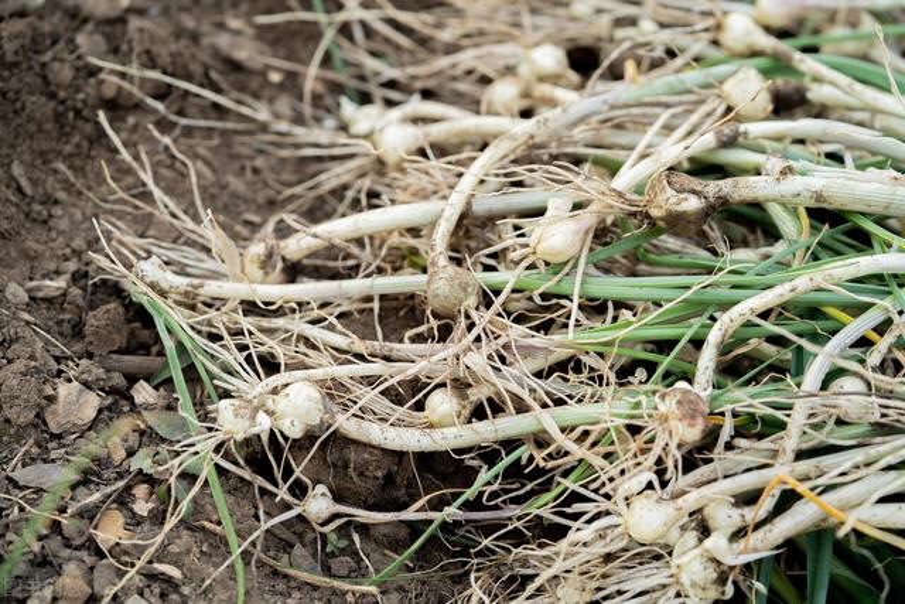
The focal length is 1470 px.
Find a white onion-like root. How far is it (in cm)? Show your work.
Location: (560, 232)
Endpoints: (539, 259), (576, 214)
Apparent size = √((576 - 539)² + (259 - 214)²) = 58 px
Actual size ≈ 1.7 cm
Depth = focal length · actual size / apparent size = 1470 · 1.7 / 58 = 43.1 cm
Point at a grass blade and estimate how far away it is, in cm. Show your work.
Location: (443, 517)
Endpoints: (369, 584), (526, 444)
Apparent size = √((526 - 369)² + (584 - 444)²) = 210 px
Actual size ≈ 5.6 cm
Depth = focal length · actual size / apparent size = 1470 · 5.6 / 210 = 39.2 cm
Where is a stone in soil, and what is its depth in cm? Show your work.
Location: (43, 475)
Endpoints: (10, 477), (74, 474)
Apparent size = √((74 - 10)² + (477 - 474)²) = 64 px
Actual size ≈ 1.7 cm
Depth = focal length · actual size / apparent size = 1470 · 1.7 / 64 = 39.0 cm
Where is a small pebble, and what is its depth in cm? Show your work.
Location: (72, 408)
Endpoints: (48, 427), (92, 392)
Apparent size = √((92 - 48)² + (427 - 392)²) = 56 px
Actual size ≈ 1.6 cm
Depth = focal length · actual size / apparent size = 1470 · 1.6 / 56 = 42.0 cm
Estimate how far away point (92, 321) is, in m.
0.429
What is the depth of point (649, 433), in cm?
38.9
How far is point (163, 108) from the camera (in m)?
0.505
